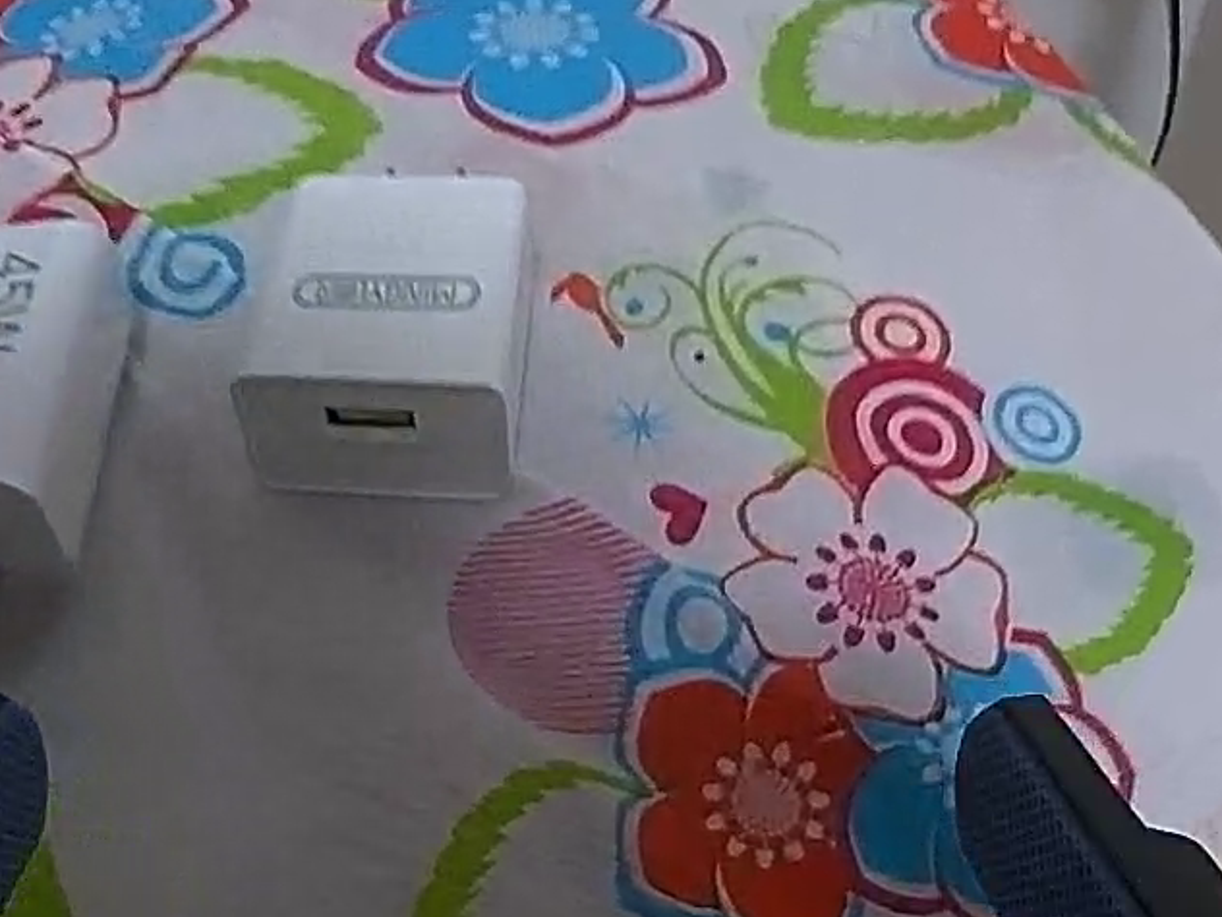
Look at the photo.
The smaller white charger at (383, 374) measures 4.0 centimeters across.
The camera is separated from the smaller white charger at (383, 374) by 15.9 centimeters.
